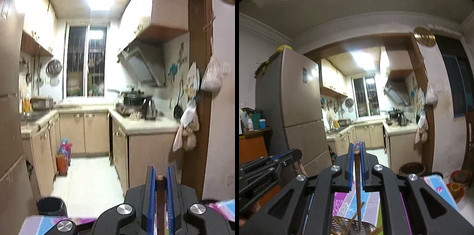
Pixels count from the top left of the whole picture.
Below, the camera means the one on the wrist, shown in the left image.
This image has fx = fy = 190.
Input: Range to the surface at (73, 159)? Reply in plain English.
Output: 3.01 m from the camera.
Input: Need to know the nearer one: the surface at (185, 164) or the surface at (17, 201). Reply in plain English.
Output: That's the surface at (17, 201).
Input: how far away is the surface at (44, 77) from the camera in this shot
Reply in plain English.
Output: About 3.17 m.
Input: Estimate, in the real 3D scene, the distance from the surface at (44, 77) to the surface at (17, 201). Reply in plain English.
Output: I'd say 2.64 m.
